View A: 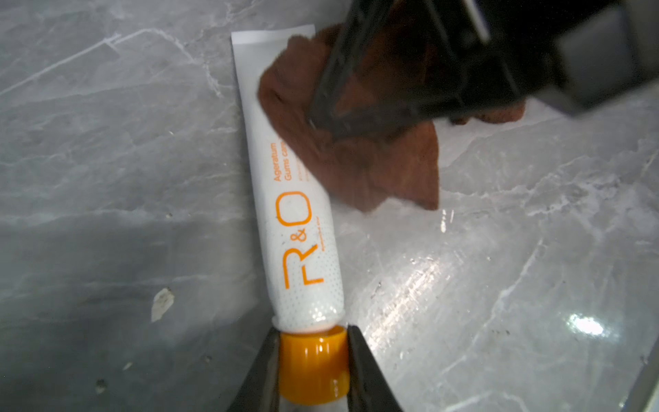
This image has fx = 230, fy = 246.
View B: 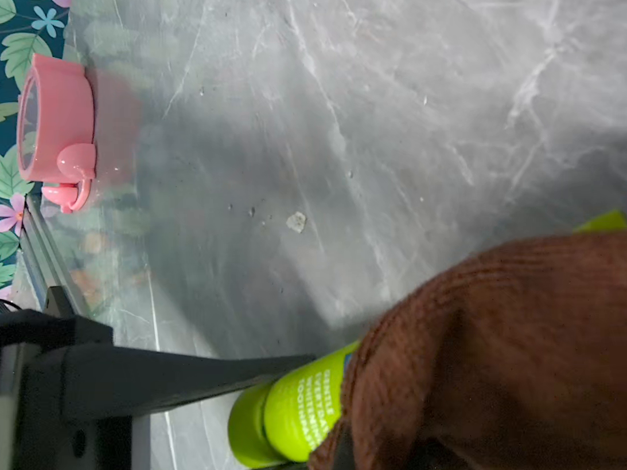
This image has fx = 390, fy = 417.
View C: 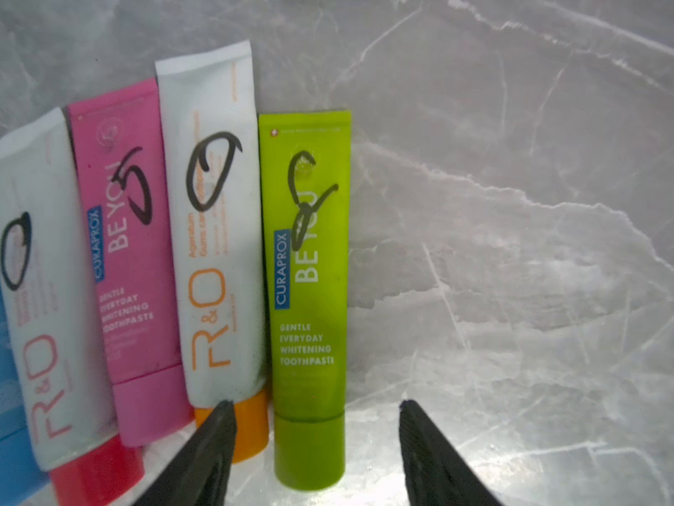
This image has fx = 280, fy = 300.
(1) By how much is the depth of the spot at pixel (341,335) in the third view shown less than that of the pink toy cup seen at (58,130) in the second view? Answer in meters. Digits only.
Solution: 0.281
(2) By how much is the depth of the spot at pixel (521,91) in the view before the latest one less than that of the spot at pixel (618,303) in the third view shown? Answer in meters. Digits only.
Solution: 0.040
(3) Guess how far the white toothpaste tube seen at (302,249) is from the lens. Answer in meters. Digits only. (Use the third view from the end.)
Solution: 0.097
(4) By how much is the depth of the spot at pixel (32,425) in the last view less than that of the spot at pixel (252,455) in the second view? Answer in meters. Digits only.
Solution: 0.057
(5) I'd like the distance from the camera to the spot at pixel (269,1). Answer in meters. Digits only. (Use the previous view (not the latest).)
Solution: 0.195
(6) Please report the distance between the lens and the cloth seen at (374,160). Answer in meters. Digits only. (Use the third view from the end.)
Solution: 0.117
